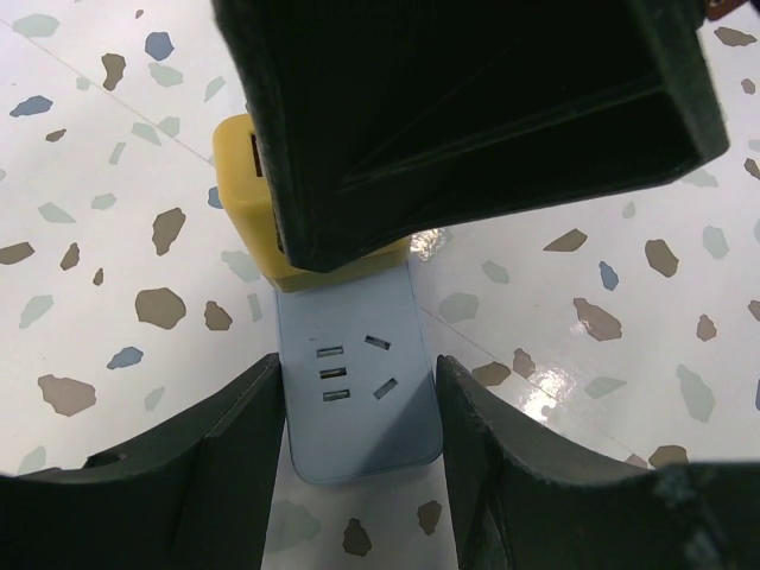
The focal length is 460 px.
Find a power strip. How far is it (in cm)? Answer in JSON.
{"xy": [358, 373], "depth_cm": 13.4}
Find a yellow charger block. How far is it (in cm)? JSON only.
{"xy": [244, 189], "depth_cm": 9.2}
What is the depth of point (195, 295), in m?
0.167
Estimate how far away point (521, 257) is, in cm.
17.8
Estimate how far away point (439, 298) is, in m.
0.172
